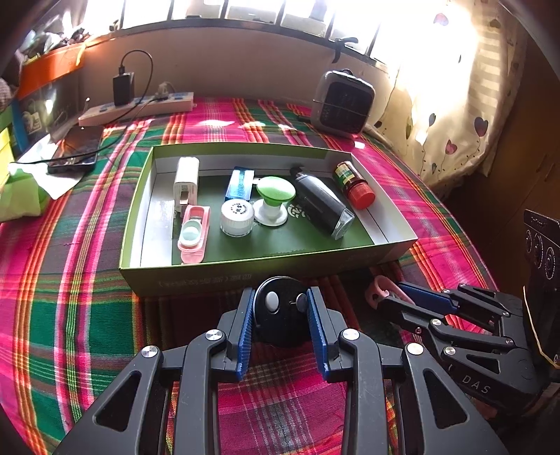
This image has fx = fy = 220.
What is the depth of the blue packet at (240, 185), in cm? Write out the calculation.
True span: about 2.2 cm
Edges: (228, 183), (251, 187)
Span in the image = sqrt((251 - 228)^2 + (187 - 183)^2) = 23 px
Distance from the camera = focal length * true span / span in the image = 220 * 2.2 / 23 = 21.0 cm
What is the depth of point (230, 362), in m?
0.07
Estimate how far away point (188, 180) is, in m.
0.15
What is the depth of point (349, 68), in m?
0.45
